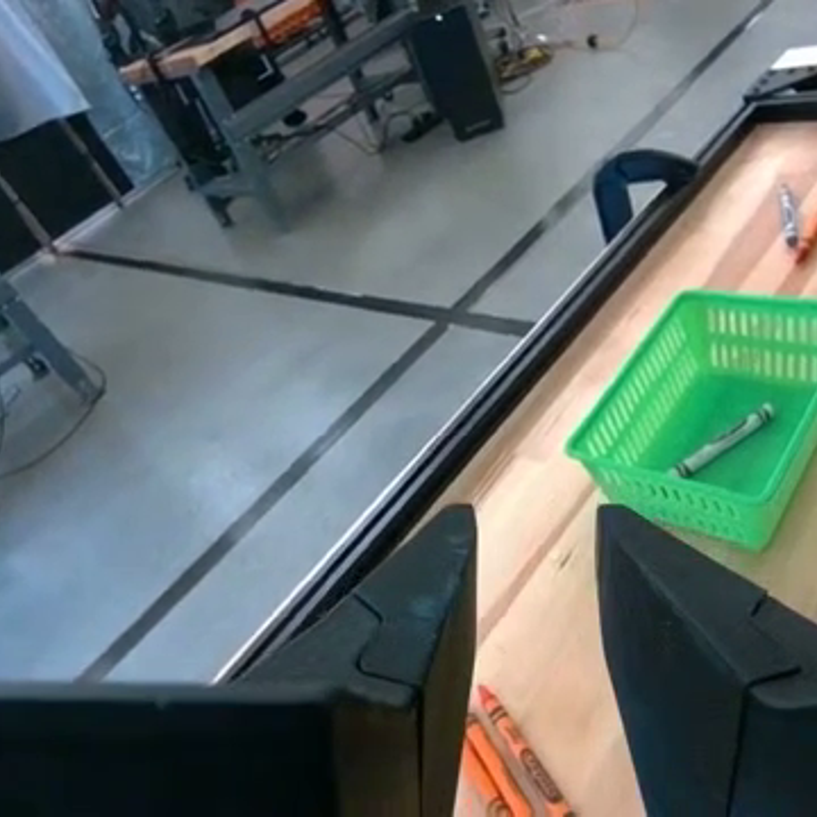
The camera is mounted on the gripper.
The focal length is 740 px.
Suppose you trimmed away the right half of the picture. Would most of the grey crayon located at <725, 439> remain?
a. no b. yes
a
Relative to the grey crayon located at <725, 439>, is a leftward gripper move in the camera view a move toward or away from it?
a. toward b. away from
b
